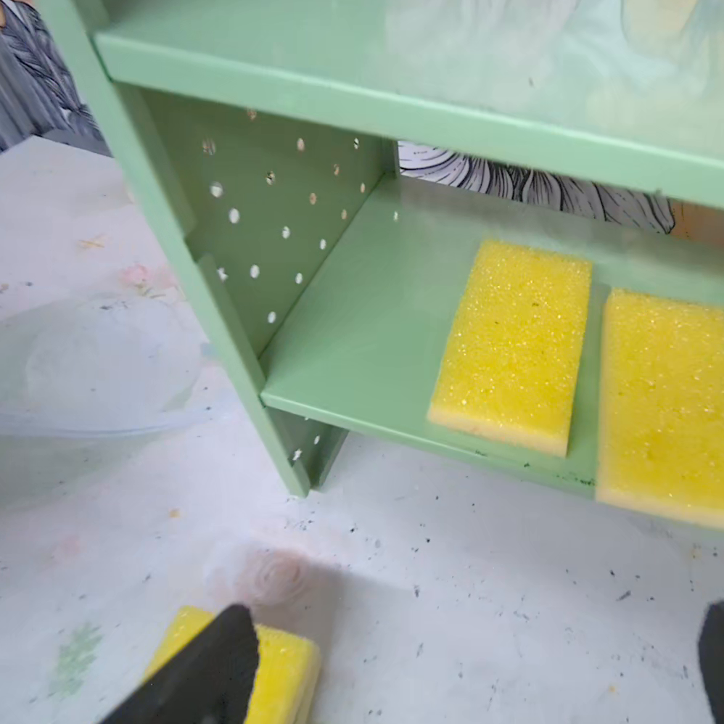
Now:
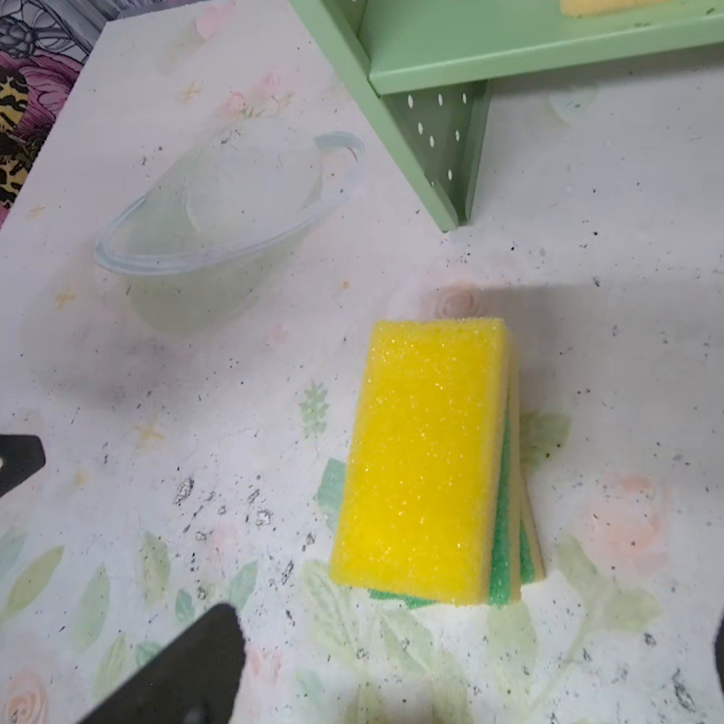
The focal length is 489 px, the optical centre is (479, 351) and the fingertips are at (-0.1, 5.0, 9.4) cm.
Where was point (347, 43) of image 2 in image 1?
[243, 361]
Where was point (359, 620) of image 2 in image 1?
out of view
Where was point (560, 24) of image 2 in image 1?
[424, 423]
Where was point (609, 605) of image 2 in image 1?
out of view
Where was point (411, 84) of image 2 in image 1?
[294, 411]
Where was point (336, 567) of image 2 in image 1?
out of view
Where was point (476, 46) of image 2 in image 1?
[356, 410]
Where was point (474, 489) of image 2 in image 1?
out of view
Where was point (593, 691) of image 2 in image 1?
out of view
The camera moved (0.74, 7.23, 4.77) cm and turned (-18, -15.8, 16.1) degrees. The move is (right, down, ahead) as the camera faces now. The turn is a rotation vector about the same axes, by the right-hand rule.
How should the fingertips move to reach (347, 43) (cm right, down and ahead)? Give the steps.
In image 1: (243, 361)
Lens distortion: small, but non-square pixels can throw off triangulation
Estimated depth ≈ 19.7 cm
Right of the camera ≈ -5.4 cm
Down from the camera ≈ -11.7 cm
From the fingertips = (right, down, depth) - fingertips = (-5.4, -11.7, 19.7) - (-0.1, 5.0, 9.4) = (-5.3, -16.7, 10.3) cm
Between the fingers? no
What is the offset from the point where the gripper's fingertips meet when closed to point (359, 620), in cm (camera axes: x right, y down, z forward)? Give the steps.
In image 1: out of view, so can't triangulate
Estimated depth ≈ 26.6 cm
Right of the camera ≈ -6.5 cm
Down from the camera ≈ 13.7 cm
From the fingertips = (right, down, depth) - fingertips = (-6.5, 13.7, 26.6) - (-0.1, 5.0, 9.4) = (-6.4, 8.7, 17.2) cm
Between the fingers? no
